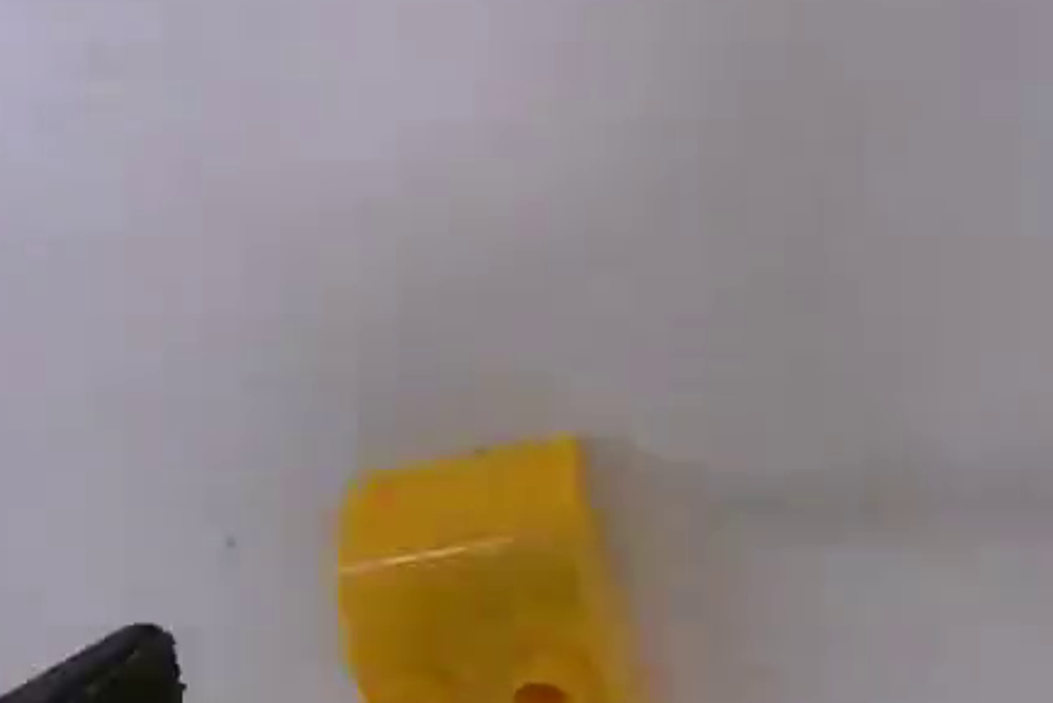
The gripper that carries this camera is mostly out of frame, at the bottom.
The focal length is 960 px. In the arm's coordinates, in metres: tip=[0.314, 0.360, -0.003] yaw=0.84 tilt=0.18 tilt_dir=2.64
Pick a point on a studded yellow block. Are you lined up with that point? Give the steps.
Studded yellow block: pixel (487, 640)
Where the gripper would land: (650, 526)
Gap right in the image ≈ -0.018 m
Gap up in the image ≈ -0.004 m
Image right, in the arm's axes = (cos(yaw), sin(yaw)) = (cos(0.84), sin(0.84)) = (0.667, 0.745)
Image up, in the arm's axes = (-sin(yaw), cos(yaw)) = (-0.745, 0.667)
Move = gap right × image right + gap up × image up = -0.018 × (0.667, 0.745) + (-0.004) × (-0.745, 0.667) = (-0.009, -0.016) m
Goal = tip + move = (0.314, 0.360) + (-0.009, -0.016) = (0.305, 0.344) m
Length of the move = √((-0.009)² + (-0.016)²) = 0.018 m
Lined up (within 0.02 m)? 0.018 < 0.02, so yes
